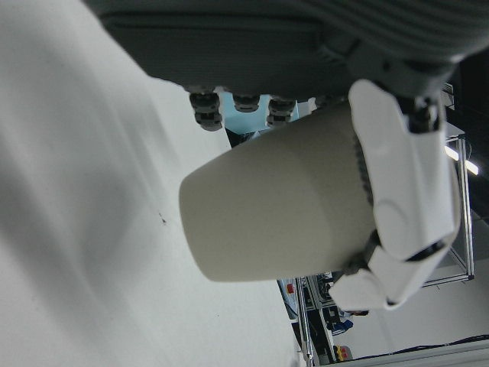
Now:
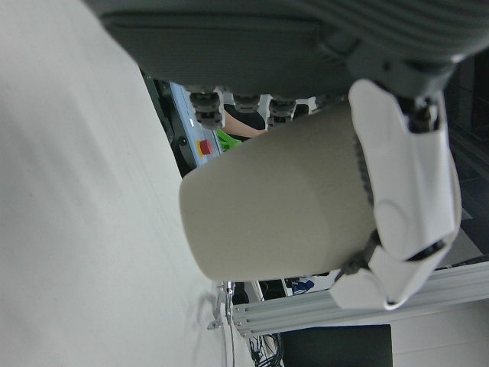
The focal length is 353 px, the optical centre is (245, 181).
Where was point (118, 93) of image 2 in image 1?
hidden
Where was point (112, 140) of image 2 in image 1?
hidden
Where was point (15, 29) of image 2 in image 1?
hidden
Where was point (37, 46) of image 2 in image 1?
hidden
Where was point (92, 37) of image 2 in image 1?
hidden
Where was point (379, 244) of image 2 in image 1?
on the gripper
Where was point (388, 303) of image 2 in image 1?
on the gripper
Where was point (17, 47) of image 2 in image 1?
hidden
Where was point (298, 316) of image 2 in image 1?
out of view
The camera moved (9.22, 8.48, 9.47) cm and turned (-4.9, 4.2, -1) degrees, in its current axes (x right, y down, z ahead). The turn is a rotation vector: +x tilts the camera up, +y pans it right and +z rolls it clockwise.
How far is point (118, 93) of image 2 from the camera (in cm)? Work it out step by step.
In image 1: hidden, so can't triangulate
Depth ≈ 39.8 cm
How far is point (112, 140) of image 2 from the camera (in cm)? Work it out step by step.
In image 1: hidden, so can't triangulate
Depth ≈ 36.3 cm
